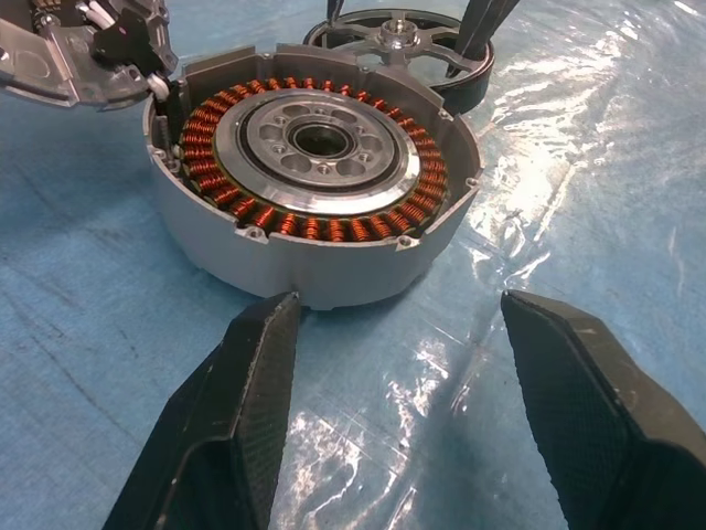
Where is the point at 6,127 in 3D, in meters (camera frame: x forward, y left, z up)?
(0.142, 0.116, 0.049)

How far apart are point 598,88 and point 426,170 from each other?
0.663 ft

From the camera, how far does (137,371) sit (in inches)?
3.90

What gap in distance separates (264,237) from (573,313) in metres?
0.065

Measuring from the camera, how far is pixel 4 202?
4.82 inches

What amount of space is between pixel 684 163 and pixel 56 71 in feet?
0.873

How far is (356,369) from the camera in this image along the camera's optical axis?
111mm

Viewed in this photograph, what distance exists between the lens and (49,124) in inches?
5.77

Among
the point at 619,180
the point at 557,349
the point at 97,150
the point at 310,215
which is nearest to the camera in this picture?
the point at 557,349

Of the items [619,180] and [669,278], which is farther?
[619,180]

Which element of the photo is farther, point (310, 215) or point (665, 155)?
point (665, 155)

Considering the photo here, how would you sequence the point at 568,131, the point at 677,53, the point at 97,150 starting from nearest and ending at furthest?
the point at 97,150 < the point at 568,131 < the point at 677,53

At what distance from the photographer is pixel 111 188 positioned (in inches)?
5.27

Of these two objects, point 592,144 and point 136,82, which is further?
point 592,144

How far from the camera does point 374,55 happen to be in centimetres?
18.3

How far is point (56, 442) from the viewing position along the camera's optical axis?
3.43 inches

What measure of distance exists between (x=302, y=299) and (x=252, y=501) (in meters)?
0.055

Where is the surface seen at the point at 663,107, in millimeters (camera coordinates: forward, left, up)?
(261, -189, 102)

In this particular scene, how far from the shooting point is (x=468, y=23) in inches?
6.92

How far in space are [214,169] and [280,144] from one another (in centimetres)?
2.0

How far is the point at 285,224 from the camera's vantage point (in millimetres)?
104

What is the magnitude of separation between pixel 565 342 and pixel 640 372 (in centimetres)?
1.2

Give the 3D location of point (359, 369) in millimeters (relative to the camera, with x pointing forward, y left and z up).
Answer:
(111, -1, -25)
